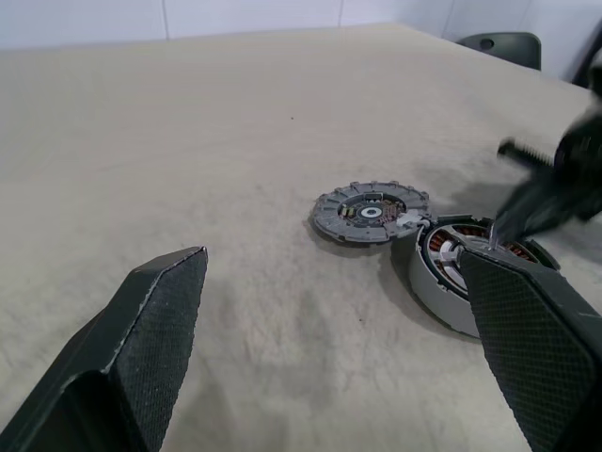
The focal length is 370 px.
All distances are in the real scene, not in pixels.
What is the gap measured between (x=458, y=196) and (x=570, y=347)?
0.28 metres

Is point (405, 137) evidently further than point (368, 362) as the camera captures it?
Yes

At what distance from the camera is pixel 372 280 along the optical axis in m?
0.24

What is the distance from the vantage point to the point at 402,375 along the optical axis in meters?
0.19

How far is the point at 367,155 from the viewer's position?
14.41 inches

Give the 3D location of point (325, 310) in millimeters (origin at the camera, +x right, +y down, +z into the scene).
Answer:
(13, 48, 216)

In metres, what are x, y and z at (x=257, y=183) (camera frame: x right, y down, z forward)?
(-0.039, -0.039, 0.311)

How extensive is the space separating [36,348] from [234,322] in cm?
10.0

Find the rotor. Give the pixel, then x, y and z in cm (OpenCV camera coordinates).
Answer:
(370, 209), at (4.9, -1.5, 27.3)

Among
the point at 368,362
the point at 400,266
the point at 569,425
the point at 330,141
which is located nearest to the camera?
the point at 569,425

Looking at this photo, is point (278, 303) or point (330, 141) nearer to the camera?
point (278, 303)

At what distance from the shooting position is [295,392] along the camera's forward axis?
0.583ft

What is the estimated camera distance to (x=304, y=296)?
0.22 m

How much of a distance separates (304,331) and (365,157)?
0.21 metres

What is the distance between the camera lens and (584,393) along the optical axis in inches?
2.28

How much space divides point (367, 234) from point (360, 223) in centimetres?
1.6

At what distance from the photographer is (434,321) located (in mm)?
217

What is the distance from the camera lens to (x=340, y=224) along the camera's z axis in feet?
0.85
